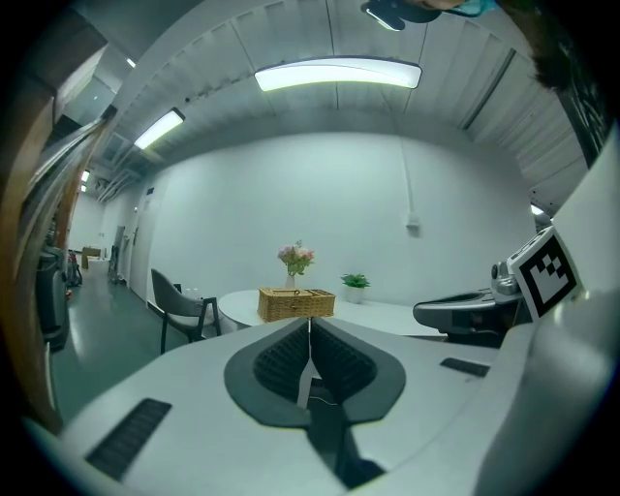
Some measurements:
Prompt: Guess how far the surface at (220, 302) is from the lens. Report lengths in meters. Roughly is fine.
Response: approximately 0.56m

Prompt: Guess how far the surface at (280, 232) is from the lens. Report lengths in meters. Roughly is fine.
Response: approximately 1.18m

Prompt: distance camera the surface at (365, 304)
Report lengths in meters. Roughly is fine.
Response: approximately 0.87m

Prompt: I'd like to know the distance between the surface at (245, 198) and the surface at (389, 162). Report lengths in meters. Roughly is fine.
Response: approximately 1.36m

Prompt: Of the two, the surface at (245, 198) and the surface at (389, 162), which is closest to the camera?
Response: the surface at (389, 162)

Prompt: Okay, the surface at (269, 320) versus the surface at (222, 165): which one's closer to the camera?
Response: the surface at (269, 320)

